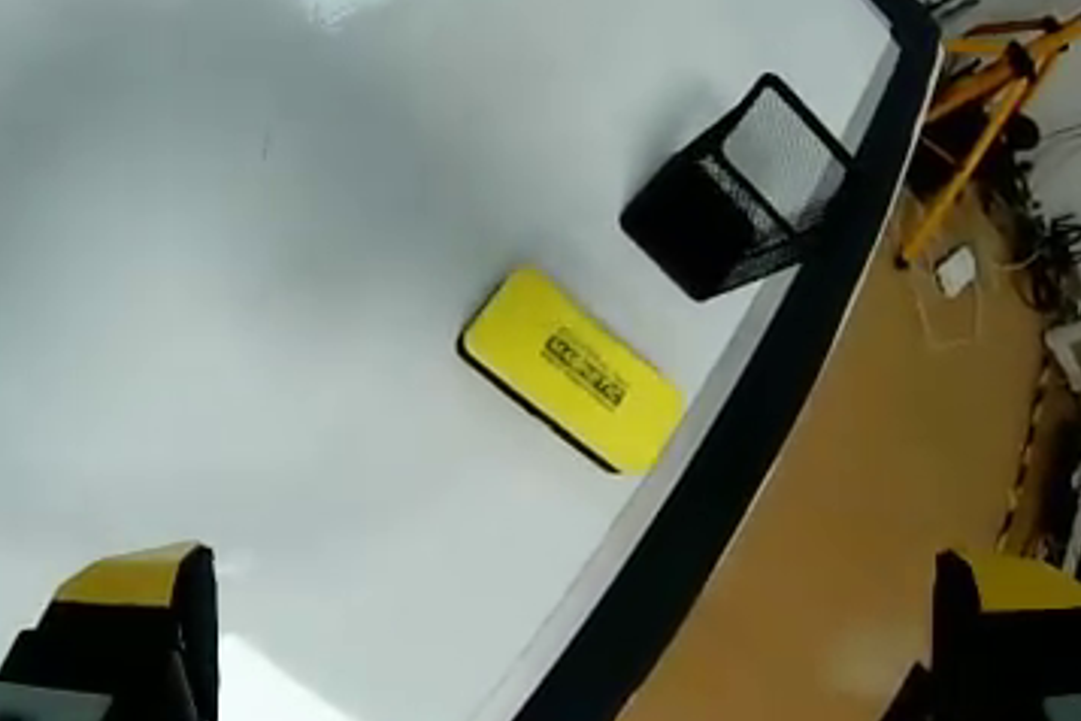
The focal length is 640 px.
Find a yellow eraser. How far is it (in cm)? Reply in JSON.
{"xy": [531, 337], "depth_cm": 29.6}
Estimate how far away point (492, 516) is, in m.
0.286
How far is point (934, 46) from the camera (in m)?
0.613
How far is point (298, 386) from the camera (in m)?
0.265
